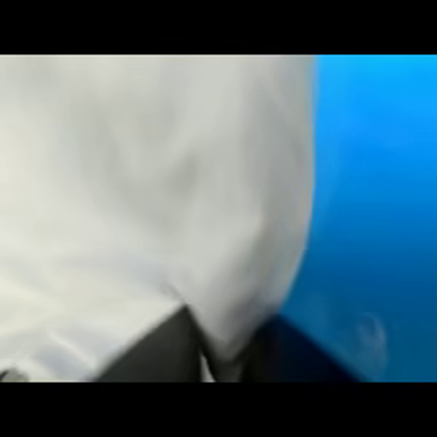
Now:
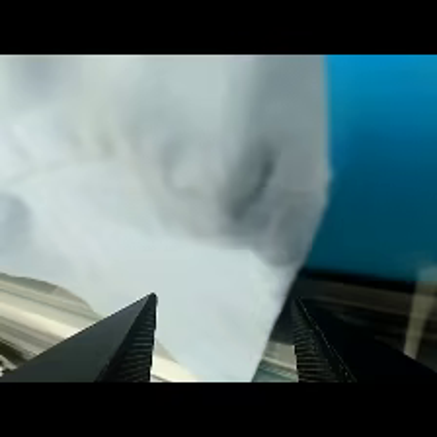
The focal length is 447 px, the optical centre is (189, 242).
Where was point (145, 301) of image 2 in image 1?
on the gripper
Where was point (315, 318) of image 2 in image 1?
on the gripper
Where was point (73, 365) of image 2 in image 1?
on the gripper
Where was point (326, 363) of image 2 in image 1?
on the gripper
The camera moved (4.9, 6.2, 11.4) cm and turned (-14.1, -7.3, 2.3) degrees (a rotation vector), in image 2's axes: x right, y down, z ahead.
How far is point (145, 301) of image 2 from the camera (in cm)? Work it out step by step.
Same point in image 1: it moves with the camera, so can't triangulate
Estimated depth ~ 15.8 cm
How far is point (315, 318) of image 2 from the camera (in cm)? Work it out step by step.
Same point in image 1: it moves with the camera, so can't triangulate
Estimated depth ~ 14.2 cm
